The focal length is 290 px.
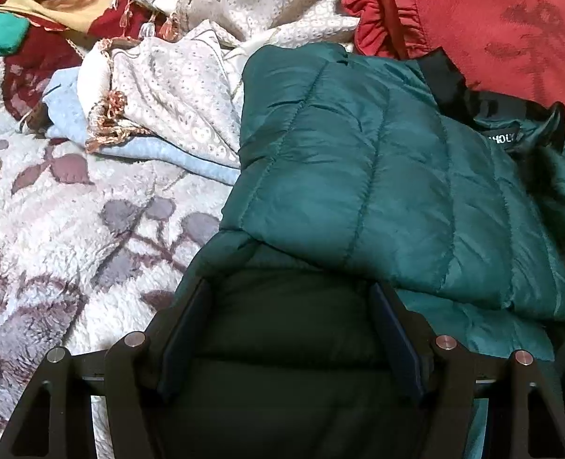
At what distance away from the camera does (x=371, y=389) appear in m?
0.081

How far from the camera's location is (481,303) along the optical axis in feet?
0.372

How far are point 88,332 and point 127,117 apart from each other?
0.138m

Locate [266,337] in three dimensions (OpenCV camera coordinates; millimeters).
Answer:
(-6, 37, 95)

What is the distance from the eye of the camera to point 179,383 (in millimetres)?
72

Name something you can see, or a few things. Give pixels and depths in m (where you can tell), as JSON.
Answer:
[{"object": "floral blanket", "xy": [34, 237]}, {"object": "red ruffled cushion", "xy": [505, 15]}, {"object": "teal quilted jacket", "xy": [368, 189], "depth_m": 0.125}]

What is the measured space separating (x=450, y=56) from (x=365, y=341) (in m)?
0.252

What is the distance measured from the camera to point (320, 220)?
0.378 ft

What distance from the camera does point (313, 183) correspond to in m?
0.124

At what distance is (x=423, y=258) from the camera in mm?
113

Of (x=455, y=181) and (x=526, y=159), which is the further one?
(x=526, y=159)

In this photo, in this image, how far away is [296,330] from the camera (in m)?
0.097

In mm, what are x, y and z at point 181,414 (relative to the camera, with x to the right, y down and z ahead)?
(-29, 54, 68)

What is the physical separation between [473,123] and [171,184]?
10.06 inches

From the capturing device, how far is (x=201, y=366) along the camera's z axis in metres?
0.083

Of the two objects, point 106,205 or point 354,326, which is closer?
point 354,326

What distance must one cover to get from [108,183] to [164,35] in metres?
0.229

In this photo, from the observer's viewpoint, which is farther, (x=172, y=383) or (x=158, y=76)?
(x=158, y=76)
